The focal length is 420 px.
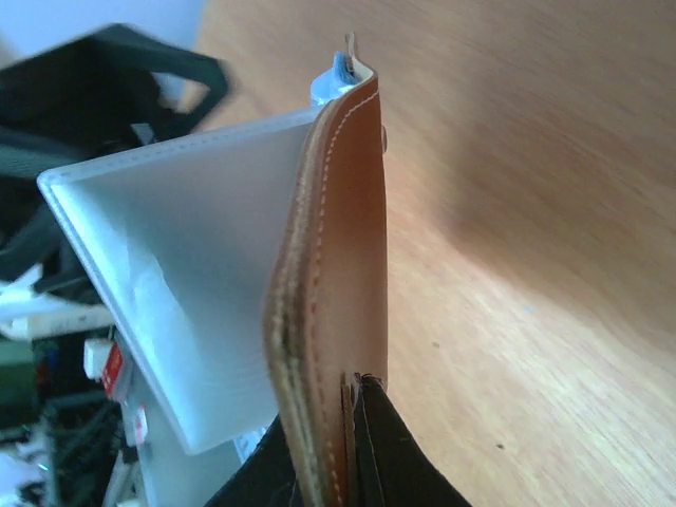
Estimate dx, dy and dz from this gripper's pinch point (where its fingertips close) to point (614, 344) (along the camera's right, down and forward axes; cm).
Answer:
(10.4, 0.2, 5.9)

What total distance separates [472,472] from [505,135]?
16.3 centimetres

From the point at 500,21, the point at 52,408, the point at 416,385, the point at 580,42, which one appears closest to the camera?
the point at 580,42

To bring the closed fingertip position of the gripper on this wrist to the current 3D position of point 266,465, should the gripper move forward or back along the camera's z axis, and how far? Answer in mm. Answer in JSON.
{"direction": "back", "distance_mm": 38}

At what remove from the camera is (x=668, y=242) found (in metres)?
0.14

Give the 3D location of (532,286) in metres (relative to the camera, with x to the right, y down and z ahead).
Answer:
(0.086, 0.016, 0.180)

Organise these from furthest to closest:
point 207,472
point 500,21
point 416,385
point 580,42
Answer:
point 207,472 > point 416,385 > point 500,21 > point 580,42

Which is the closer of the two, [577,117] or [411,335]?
[577,117]

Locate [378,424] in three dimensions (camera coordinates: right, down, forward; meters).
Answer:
(0.007, 0.029, 0.069)

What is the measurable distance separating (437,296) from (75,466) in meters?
3.94

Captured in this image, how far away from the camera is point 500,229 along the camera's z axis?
0.19m

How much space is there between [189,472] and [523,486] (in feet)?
1.50

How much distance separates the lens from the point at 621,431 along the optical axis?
0.501ft

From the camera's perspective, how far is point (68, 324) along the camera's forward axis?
0.71 meters

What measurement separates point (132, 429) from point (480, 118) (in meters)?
0.80

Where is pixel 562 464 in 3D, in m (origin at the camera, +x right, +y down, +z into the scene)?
(0.094, 0.088, 0.169)

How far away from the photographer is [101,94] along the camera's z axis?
0.659 ft

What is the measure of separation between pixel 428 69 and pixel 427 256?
0.335ft

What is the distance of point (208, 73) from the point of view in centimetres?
18.2

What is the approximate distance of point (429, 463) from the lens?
2.28 inches

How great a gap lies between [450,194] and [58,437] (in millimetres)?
3466

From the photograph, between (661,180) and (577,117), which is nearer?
(661,180)

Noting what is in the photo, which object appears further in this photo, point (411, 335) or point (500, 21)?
point (411, 335)

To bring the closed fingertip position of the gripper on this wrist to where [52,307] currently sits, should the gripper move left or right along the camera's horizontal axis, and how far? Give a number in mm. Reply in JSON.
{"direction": "left", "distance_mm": 266}

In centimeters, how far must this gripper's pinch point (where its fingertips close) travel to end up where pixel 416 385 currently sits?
14.9

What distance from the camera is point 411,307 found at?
9.23 inches

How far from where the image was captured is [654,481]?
14.5 centimetres
